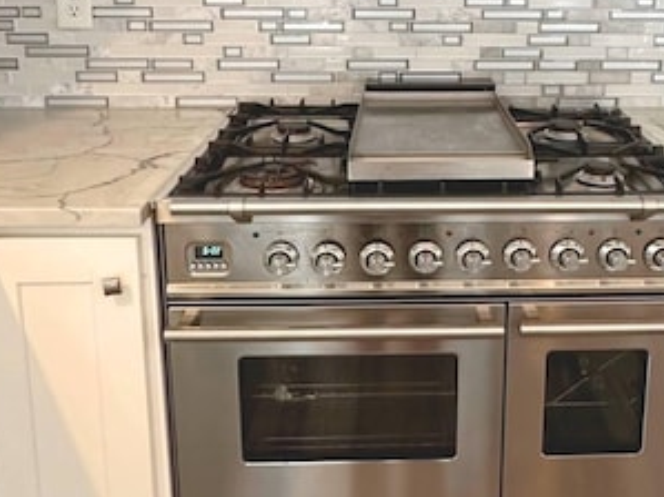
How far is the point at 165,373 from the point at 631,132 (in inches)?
42.2

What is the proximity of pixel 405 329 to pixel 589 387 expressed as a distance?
1.20ft

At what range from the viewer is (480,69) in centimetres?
231

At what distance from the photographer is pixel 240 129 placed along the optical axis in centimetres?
209

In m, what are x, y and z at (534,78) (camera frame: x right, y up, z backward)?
(0.48, 0.41, -2.31)

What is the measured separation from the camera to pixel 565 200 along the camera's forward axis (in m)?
1.65

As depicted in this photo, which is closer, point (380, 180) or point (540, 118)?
point (380, 180)

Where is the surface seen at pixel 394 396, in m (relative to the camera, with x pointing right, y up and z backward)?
(0.11, -0.27, -1.79)

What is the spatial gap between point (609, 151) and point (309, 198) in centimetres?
62

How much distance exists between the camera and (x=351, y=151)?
175cm

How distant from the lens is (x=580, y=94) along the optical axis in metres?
2.32

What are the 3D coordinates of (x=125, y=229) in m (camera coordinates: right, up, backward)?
(-0.33, 0.03, -1.65)

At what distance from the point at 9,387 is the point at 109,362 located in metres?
0.18

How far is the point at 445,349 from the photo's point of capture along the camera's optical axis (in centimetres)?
173

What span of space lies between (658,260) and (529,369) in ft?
0.97

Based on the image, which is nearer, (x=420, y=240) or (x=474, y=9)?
(x=420, y=240)

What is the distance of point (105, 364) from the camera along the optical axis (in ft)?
5.71

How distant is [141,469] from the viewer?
1.80 meters

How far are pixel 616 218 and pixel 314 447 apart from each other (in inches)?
26.9

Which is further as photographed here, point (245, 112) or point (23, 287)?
point (245, 112)

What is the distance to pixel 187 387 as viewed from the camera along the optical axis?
1.77 metres
